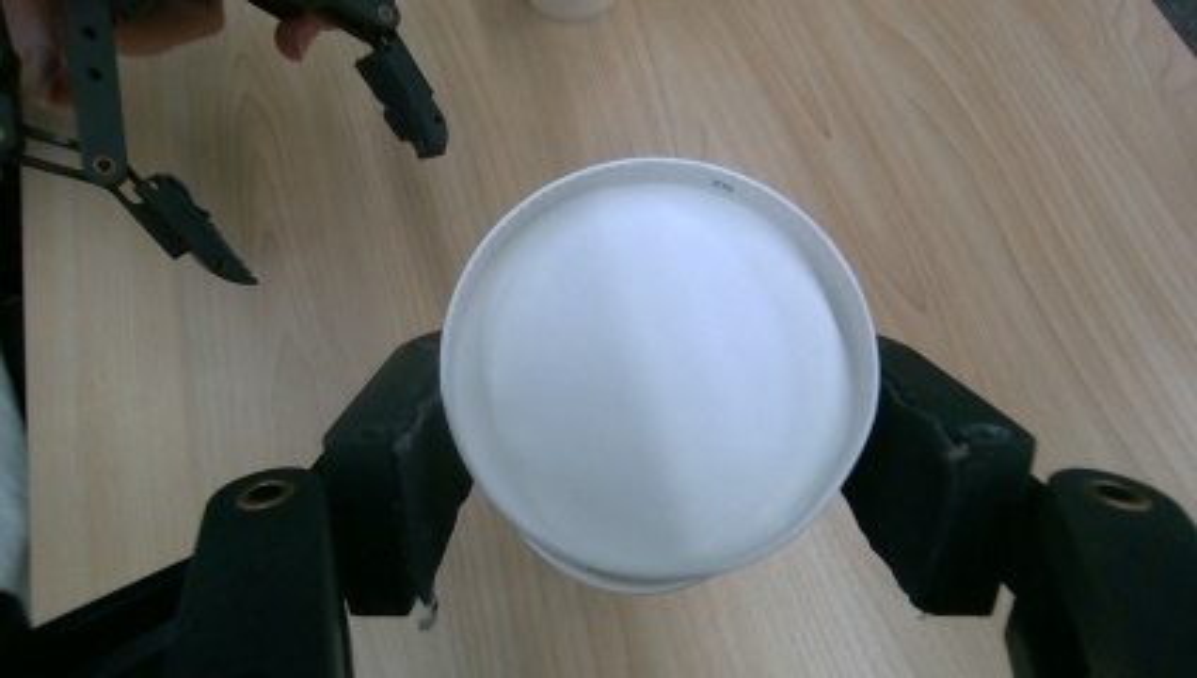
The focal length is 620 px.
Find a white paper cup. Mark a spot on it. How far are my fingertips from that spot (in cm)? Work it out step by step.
Where the fingertips would meet: at (645, 374), depth ≈ 11.2 cm
White paper cup: at (659, 343), depth ≈ 8.0 cm
Forward = object depth − fingertip depth = 8.0 − 11.2 = -3.2 cm
Right of the fingertips ≈ -0.1 cm
Down from the fingertips ≈ -0.6 cm
Straight-line distance = √(forward² + right² + down²) = √((-3.2)² + (-0.1)² + (-0.6)²) = 3.3 cm
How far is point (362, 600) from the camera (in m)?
0.073
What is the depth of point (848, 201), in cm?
29.4
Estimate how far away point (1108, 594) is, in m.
0.054
